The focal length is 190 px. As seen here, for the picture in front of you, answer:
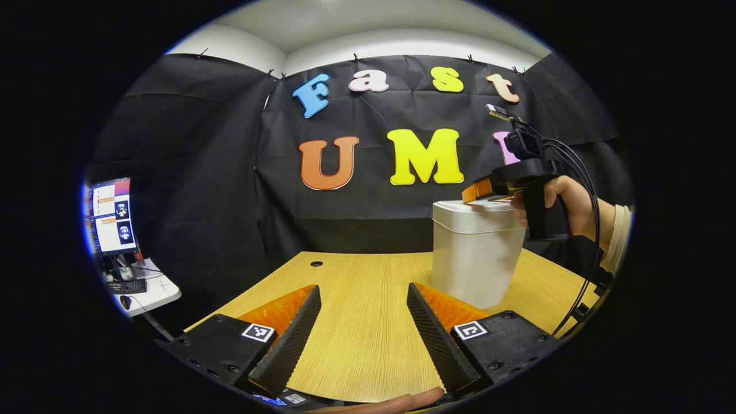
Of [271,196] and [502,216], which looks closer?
[502,216]

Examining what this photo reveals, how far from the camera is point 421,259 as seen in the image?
0.69m

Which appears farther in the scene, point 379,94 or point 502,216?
point 379,94

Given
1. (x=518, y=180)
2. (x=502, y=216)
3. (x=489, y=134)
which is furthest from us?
(x=489, y=134)

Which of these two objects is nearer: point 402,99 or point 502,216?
point 502,216

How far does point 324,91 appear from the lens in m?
0.77

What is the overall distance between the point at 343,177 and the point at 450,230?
57.9cm

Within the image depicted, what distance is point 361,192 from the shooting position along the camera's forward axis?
2.573 feet

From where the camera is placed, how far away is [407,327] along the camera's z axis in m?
0.31

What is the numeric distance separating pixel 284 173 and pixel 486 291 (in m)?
0.91

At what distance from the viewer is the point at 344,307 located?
40.0 cm

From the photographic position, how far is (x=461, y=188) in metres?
0.74

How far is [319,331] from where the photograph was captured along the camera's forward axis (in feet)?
1.00

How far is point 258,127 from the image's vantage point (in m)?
0.76

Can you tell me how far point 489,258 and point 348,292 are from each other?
0.38 m

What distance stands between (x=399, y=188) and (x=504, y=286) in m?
0.59

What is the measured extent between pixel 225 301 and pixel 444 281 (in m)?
0.90

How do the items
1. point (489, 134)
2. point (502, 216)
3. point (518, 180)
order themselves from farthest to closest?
point (489, 134)
point (502, 216)
point (518, 180)

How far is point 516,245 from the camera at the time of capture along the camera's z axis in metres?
0.27

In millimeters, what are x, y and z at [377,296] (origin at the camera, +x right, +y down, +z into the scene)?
(32, 257, 449)

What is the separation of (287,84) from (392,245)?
1194 mm

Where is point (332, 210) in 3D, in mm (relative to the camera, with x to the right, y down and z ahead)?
(-147, -11, 796)

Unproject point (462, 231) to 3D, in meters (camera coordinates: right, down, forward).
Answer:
(0.170, 0.037, 0.291)
